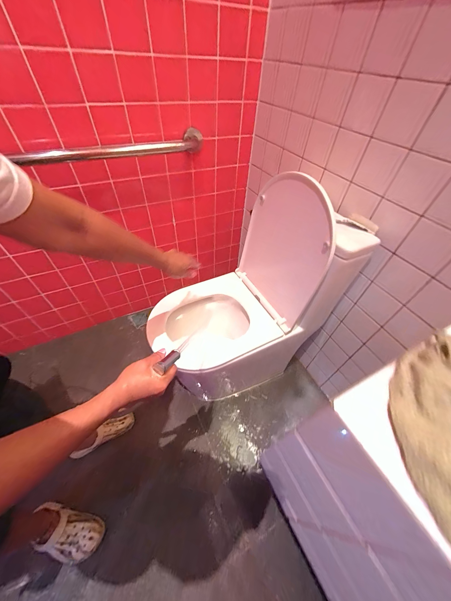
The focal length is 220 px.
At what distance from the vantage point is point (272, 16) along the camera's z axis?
2.056 ft

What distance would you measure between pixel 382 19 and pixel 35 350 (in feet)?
5.003

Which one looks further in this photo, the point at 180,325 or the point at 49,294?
the point at 49,294

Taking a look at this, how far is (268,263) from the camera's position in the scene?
2.833ft

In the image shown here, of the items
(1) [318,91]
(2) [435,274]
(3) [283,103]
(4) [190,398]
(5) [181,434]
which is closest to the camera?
(2) [435,274]

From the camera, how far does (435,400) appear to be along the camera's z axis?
0.525 ft

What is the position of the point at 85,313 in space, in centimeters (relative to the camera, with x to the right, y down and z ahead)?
(-67.3, 6.4, 105.5)

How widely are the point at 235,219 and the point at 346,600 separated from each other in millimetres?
1122

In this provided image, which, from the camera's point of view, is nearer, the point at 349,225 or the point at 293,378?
the point at 349,225

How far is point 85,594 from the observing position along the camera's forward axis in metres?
0.625

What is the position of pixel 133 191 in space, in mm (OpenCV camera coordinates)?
(-339, -399, 810)

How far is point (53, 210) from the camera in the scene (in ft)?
0.943

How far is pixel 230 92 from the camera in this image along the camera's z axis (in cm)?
73.0

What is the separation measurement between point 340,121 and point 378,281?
0.432 metres

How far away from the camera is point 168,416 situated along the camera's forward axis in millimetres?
893

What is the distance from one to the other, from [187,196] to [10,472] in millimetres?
908

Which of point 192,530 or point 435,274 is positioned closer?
point 435,274

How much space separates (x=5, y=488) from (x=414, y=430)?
0.406 meters

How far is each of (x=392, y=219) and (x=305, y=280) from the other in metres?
0.323

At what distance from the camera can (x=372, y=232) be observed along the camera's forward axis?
56.2cm

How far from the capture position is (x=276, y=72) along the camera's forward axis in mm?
669

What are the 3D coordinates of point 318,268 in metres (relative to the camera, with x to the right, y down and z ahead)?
(0.322, -0.109, 0.759)

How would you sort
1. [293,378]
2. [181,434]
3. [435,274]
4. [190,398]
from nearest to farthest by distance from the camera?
[435,274] < [181,434] < [190,398] < [293,378]
